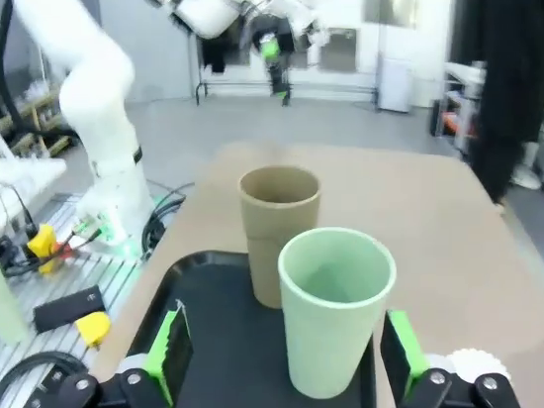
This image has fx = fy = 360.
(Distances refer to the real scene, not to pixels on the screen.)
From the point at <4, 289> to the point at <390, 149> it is 2.83 m.
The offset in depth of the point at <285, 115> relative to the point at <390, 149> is 0.63 m.
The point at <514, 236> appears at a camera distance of 1.90 m.
